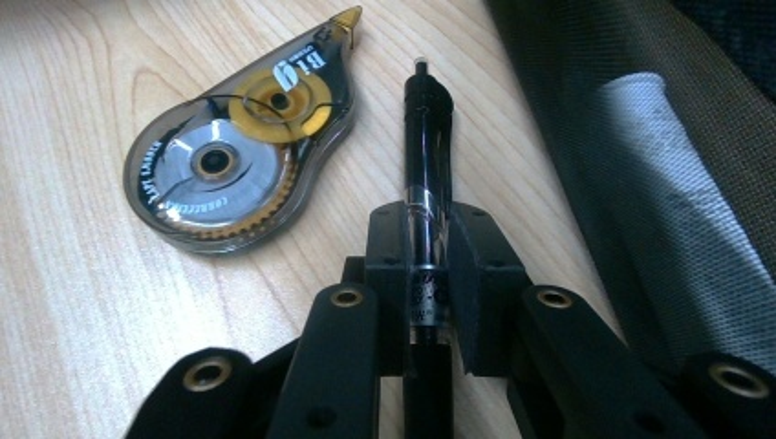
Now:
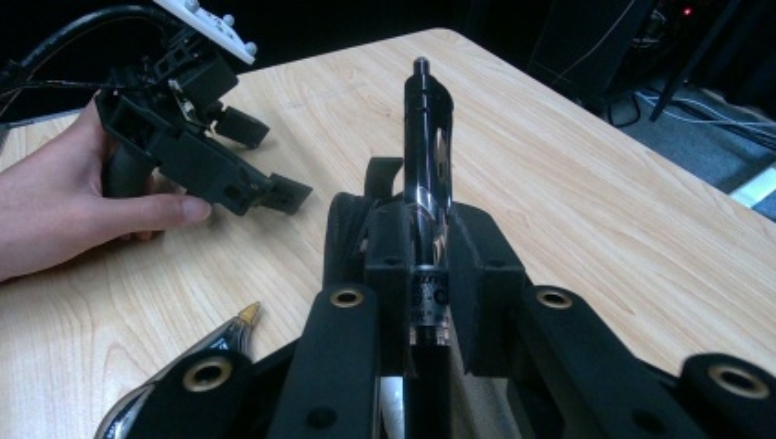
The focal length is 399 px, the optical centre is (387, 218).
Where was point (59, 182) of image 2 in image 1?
out of view
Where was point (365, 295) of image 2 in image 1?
on the gripper
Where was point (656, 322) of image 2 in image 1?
out of view
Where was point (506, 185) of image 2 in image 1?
out of view
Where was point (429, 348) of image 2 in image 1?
on the gripper
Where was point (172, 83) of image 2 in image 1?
moved
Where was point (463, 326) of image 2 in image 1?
on the gripper
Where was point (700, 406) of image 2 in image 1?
on the gripper
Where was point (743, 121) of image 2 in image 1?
out of view
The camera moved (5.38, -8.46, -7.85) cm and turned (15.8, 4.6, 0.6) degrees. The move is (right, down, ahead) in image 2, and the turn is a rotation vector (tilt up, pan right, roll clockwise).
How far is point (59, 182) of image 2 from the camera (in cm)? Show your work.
Same point in image 1: out of view, so can't triangulate
Depth: about 21.7 cm
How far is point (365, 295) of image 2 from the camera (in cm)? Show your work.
Same point in image 1: it moves with the camera, so can't triangulate
Depth: about 7.4 cm
